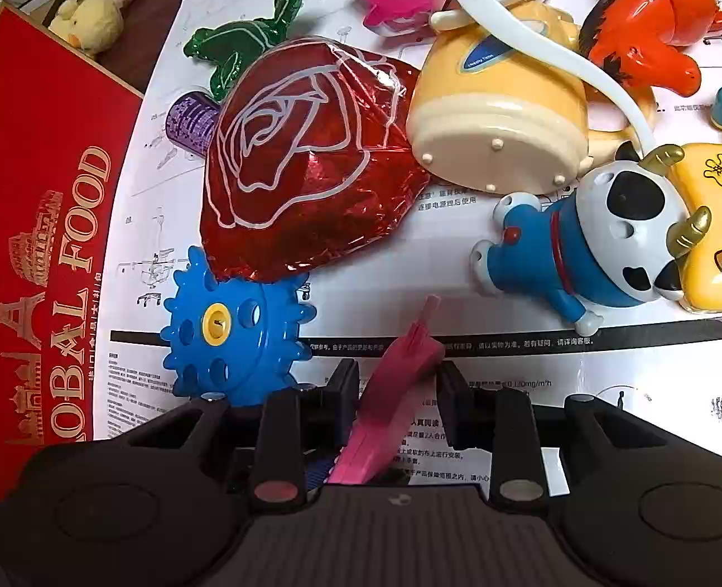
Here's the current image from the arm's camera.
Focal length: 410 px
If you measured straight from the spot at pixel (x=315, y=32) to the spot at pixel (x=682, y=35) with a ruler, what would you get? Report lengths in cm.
around 24.1 centimetres
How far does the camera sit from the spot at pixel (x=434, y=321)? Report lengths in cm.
around 18.2 centimetres
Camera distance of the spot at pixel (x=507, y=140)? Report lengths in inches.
around 5.0 inches
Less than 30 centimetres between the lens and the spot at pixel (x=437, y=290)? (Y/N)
Y
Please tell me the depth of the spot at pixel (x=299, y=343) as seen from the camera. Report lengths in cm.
around 20.9 centimetres
